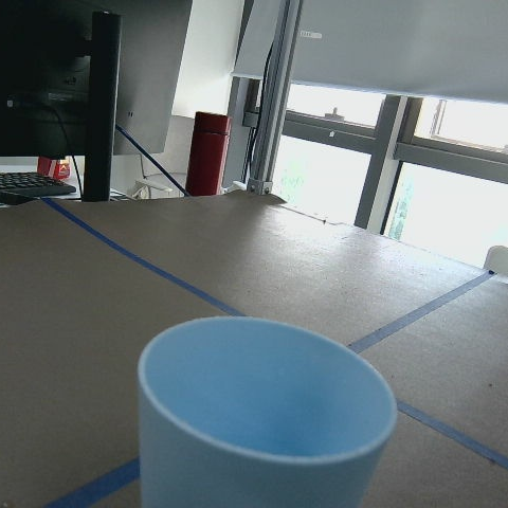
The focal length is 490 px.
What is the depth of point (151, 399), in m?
0.129
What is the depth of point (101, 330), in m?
0.330
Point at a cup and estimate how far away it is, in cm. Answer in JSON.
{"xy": [264, 415], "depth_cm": 19.1}
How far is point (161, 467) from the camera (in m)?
0.129
